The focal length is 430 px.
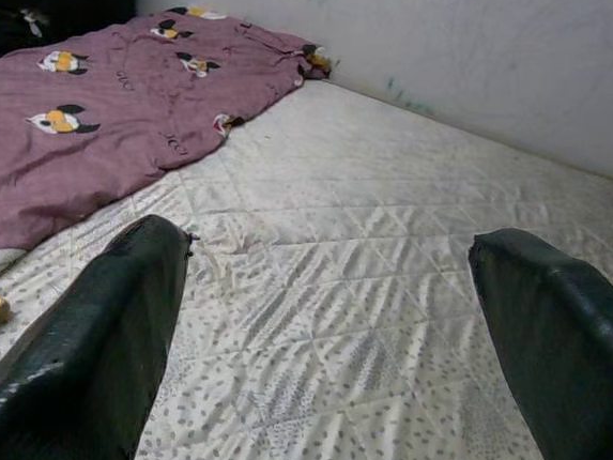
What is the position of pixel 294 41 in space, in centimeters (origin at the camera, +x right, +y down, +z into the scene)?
(-3.7, -58.2, 133.6)

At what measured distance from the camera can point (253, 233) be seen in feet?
2.335

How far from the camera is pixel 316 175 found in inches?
35.23

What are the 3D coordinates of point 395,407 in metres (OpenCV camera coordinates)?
(0.103, 0.206, 0.516)

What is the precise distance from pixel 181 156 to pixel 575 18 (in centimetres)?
99.5

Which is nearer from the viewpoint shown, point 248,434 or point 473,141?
point 248,434

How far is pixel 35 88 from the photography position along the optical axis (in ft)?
3.044

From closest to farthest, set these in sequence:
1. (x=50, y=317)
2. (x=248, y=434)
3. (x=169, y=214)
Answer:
(x=50, y=317) → (x=248, y=434) → (x=169, y=214)

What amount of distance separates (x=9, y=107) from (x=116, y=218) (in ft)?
1.316

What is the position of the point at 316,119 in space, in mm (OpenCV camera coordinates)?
(24, -284, 1118)

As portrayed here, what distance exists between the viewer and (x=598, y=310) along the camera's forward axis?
0.066 metres

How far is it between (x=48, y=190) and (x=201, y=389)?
398 mm

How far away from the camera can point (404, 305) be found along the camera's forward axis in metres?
0.652

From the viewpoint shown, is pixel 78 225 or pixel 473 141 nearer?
pixel 78 225

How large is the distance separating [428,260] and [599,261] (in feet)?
1.236

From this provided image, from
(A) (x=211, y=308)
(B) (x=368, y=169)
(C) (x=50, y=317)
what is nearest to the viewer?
(C) (x=50, y=317)

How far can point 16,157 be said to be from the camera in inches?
28.00

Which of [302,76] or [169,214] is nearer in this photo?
[169,214]

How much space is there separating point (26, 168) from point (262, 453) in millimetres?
574

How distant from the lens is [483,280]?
3.94 inches

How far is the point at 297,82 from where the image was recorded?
4.153 ft

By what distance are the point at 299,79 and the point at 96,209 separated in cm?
78.8

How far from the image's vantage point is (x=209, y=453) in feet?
1.418
